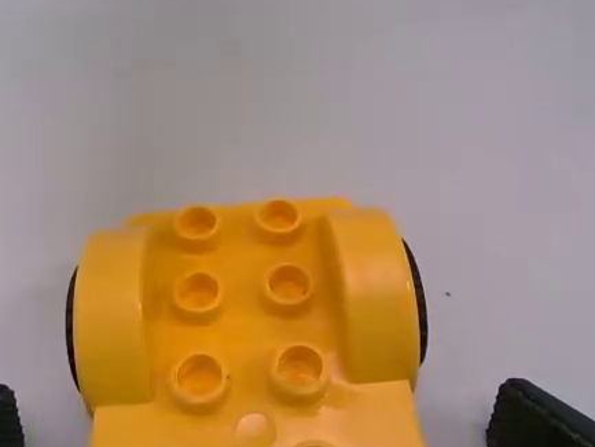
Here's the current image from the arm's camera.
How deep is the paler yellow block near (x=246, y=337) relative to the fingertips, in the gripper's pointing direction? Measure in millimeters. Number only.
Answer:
6
